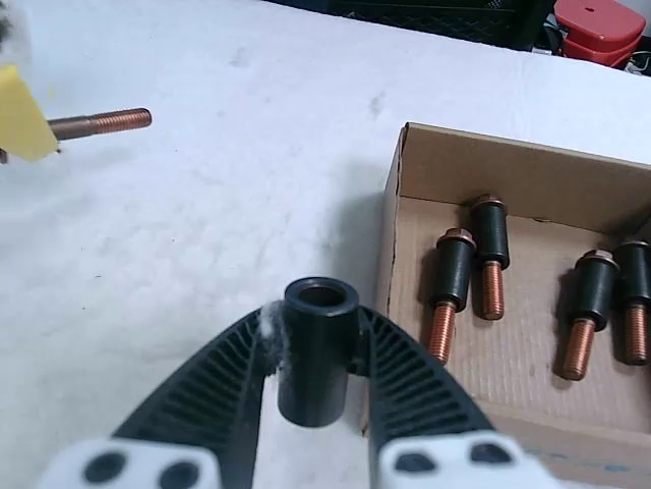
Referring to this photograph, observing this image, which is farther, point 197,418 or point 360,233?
point 360,233

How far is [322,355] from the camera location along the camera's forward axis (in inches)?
4.63

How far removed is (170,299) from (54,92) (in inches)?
7.82

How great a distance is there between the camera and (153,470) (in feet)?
0.232

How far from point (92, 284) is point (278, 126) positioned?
0.163 meters

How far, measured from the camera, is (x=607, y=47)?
0.953m

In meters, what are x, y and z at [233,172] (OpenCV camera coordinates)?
(-0.064, -0.046, 0.291)

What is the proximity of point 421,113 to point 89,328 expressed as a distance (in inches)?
10.61

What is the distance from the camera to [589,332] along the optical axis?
0.217m

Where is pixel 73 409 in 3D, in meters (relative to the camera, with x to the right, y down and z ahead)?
(-0.108, 0.068, 0.191)

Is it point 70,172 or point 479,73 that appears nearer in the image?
point 70,172

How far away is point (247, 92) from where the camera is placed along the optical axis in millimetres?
348

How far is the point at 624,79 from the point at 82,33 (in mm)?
476

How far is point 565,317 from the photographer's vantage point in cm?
23.6

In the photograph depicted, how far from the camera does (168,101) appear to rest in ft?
1.082

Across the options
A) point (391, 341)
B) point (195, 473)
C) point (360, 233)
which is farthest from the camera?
point (360, 233)

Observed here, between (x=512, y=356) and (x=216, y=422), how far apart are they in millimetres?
173

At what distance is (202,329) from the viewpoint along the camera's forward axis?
22.0cm

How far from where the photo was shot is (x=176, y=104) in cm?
32.8

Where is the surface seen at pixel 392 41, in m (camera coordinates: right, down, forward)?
(0.053, -0.187, 0.422)

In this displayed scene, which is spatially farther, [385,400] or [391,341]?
[391,341]

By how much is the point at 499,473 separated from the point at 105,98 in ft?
1.122

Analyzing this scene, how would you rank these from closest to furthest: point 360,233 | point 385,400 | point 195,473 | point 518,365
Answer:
point 195,473
point 385,400
point 518,365
point 360,233
